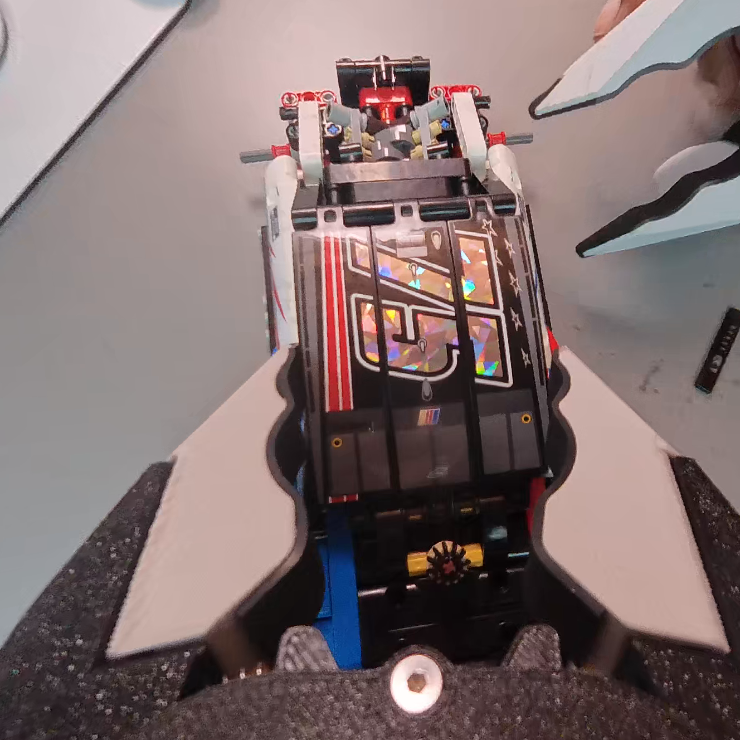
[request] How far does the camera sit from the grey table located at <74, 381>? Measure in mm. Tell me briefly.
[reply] The grey table located at <74, 381> lies at roughly 207 millimeters from the camera.
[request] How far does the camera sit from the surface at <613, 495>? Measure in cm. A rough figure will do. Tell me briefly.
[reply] The estimated depth of the surface at <613, 495> from the camera is 7 centimeters.
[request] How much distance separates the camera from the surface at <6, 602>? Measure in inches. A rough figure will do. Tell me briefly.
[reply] The surface at <6, 602> is at a depth of 7 inches.
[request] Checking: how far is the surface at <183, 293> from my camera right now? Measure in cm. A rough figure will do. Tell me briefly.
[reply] The surface at <183, 293> appears at a camera distance of 22 centimeters.
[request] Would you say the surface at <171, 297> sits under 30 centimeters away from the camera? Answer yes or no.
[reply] yes
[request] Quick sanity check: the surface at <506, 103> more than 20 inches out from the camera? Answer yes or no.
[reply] no
